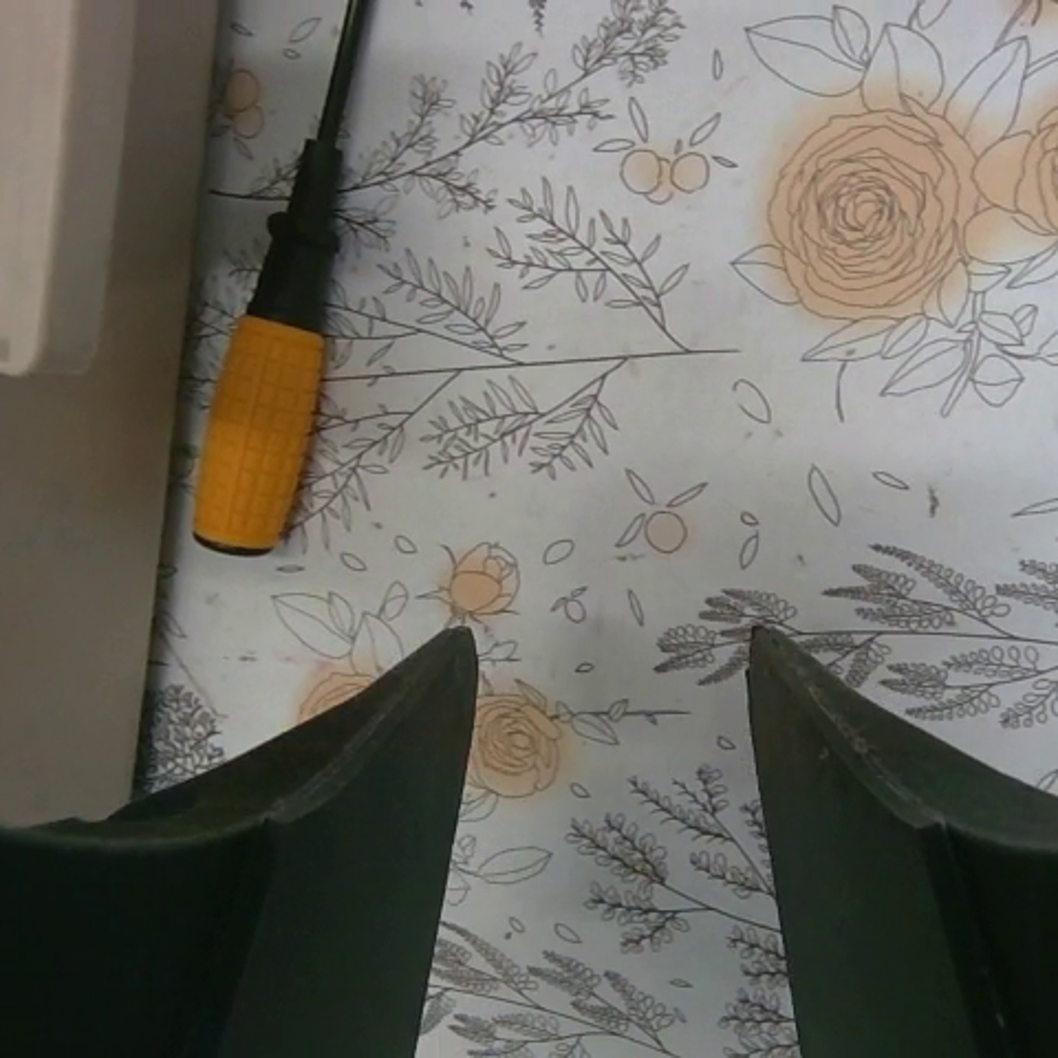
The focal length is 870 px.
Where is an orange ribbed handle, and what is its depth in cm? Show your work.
Pixel: (267, 391)
Opposite edges: (232, 552), (282, 324)
Apparent span = √((282 - 232)² + (552 - 324)²) = 233 px
True span ≈ 5.4 cm
Distance from the camera = focal length · true span / apparent span = 870 · 5.4 / 233 = 20.2 cm
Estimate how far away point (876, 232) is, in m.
0.171
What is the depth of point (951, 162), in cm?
16.6
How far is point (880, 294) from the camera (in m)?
0.172
